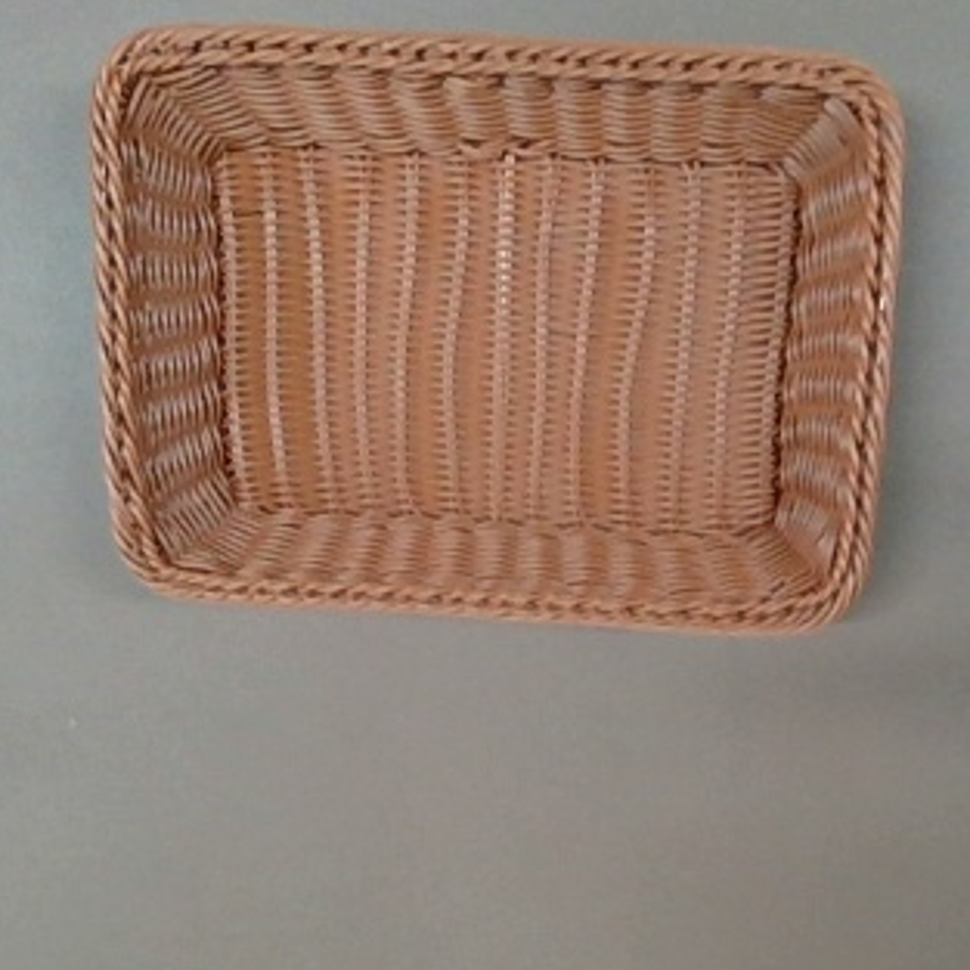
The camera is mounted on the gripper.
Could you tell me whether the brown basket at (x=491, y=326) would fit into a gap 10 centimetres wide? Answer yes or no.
No

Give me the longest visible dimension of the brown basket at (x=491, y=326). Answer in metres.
The object referred to as the brown basket at (x=491, y=326) is roughly 0.345 metres long.

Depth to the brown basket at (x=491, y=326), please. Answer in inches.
The brown basket at (x=491, y=326) has a depth from the camera of 22.9 inches.

